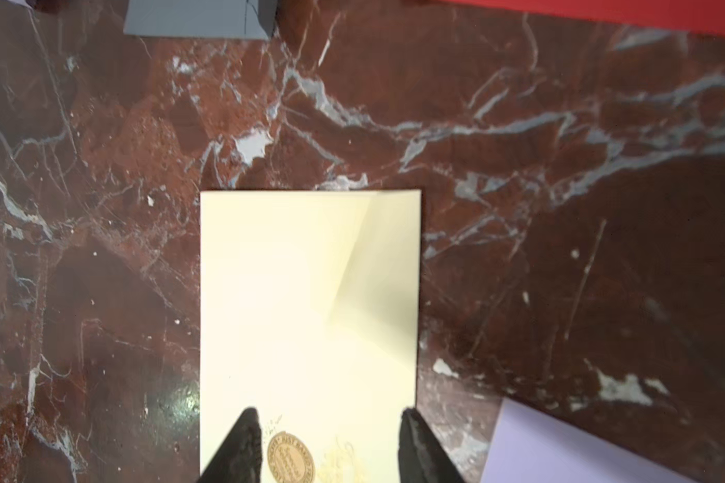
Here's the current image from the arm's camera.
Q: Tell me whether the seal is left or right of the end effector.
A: left
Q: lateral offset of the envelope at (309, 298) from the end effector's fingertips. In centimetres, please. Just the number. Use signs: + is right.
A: -0.9
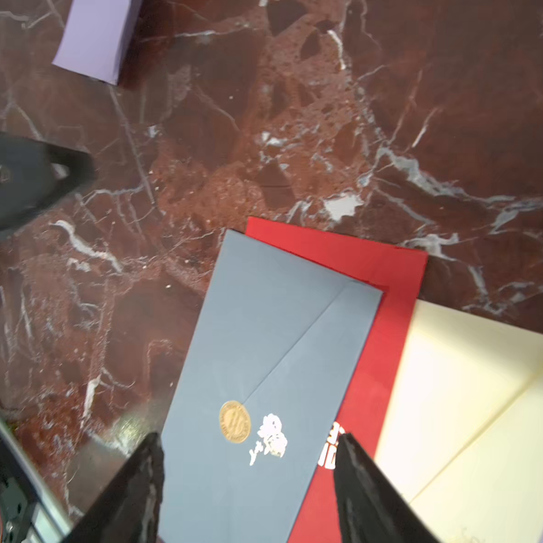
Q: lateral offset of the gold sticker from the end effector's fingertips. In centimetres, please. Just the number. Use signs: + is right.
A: -0.9
